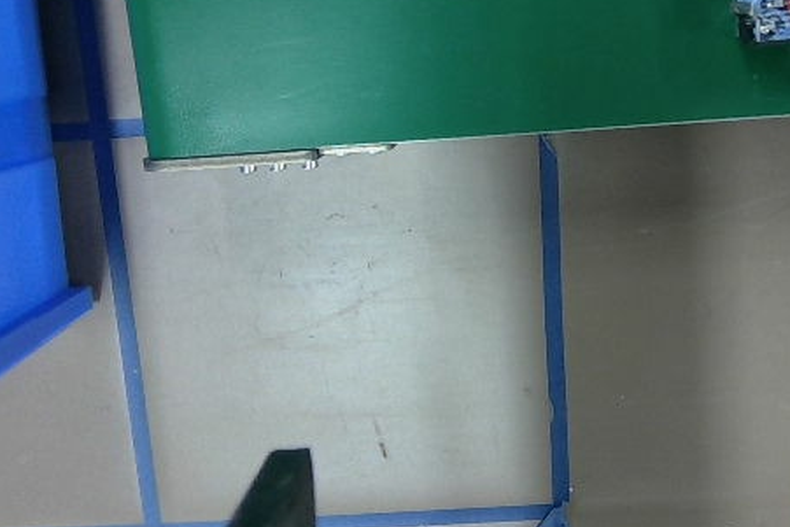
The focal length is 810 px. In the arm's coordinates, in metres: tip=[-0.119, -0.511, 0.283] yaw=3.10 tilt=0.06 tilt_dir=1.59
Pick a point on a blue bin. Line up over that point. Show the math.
Blue bin: pixel (7, 296)
Spot straight below the gripper: (526, 193)
Offset right in the picture ~ -0.247 m
Offset up in the picture ~ -0.034 m
Picture right, in the arm's axes = (cos(yaw), sin(yaw)) = (cos(3.10), sin(3.10)) = (-0.999, 0.042)
Picture up, in the arm's axes = (-sin(yaw), cos(yaw)) = (-0.042, -0.999)
Move = offset right * picture right + offset up * picture up = -0.247 * (-0.999, 0.042) + (-0.034) * (-0.042, -0.999) = (0.248, 0.024) m
Target = tip + move = (-0.119, -0.511) + (0.248, 0.024) = (0.129, -0.487) m
Length of the move = sqrt(0.248**2 + 0.024**2) = 0.249 m
Already lined up (within 0.02 m)? 0.249 >= 0.02, so no
